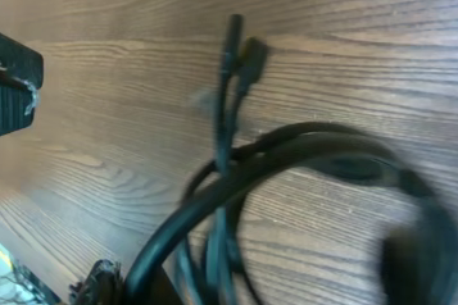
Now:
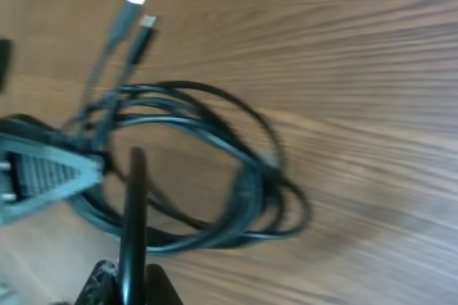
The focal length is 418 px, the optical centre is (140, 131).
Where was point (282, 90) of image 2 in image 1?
[276, 6]
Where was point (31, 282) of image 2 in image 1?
[48, 262]
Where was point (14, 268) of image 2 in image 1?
[29, 249]
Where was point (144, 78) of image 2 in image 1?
[111, 22]
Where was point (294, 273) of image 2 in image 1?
[324, 236]
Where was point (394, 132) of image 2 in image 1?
[437, 39]
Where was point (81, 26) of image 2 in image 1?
out of view
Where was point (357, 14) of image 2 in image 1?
out of view
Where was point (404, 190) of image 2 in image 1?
out of view
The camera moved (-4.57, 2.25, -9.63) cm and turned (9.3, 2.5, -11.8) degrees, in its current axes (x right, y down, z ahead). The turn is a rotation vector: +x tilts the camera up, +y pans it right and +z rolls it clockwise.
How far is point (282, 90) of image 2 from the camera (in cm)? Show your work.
Match in image 1: (276, 6)
Lens distortion: small
Corrected for the turn = (276, 6) rotated by (-9.3, -2.5, 11.8) degrees = (267, 105)
Shift in x = 267 - 282 = -15 px
Pixels from centre = 267 - 140 = 127 px
Depth = (focal length * move right - pixels from centre * move ahead) / shift = (418 * (-4.57) - 127 * (-9.63)) / (-15) = (-1910.26 - (-1223.01)) / (-15) = -687.25 / (-15) = 45.8 cm
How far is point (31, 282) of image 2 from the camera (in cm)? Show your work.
Match in image 1: (48, 262)
Lens distortion: small
Corrected for the turn = (48, 262) rotated by (-9.3, -2.5, 11.8) degrees = (-12, 317)
Shift in x = -12 - 31 = -43 px
Pixels from centre = -12 - 140 = -152 px
Depth = (focal length * move right - pixels from centre * move ahead) / shift = (418 * (-4.57) - (-152) * (-9.63)) / (-43) = (-1910.26 - 1463.76) / (-43) = -3374.02 / (-43) = 78.5 cm
